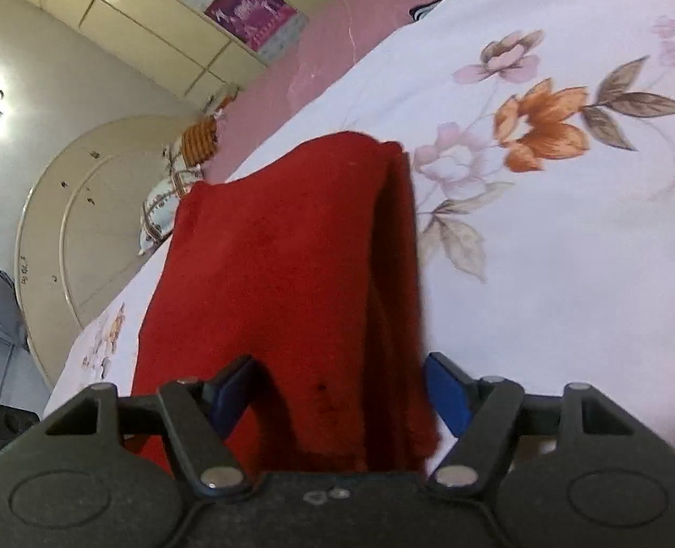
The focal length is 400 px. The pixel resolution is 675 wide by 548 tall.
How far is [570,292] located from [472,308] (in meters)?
0.041

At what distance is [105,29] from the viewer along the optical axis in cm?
185.1

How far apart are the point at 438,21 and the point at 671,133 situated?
8.66 inches

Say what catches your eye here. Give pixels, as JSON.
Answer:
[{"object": "cloth", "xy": [272, 281]}]

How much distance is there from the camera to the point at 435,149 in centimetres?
20.6

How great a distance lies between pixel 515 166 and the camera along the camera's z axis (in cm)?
16.2

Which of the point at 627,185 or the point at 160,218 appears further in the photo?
the point at 160,218

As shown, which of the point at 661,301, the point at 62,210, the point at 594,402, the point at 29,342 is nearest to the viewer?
the point at 594,402

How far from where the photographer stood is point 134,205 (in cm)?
171.4

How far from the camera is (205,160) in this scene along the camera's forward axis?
1.731 m

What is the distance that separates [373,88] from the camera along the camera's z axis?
11.35 inches

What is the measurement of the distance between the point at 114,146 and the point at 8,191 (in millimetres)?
632

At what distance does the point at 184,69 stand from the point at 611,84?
8.659 feet

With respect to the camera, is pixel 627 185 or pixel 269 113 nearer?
pixel 627 185

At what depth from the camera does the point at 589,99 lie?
14.3 cm

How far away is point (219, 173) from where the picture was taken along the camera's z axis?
4.929ft

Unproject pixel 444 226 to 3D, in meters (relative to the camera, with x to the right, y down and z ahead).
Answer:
(0.049, -0.022, 0.180)

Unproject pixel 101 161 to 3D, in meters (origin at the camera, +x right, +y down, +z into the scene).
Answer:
(-1.151, -0.549, 1.650)
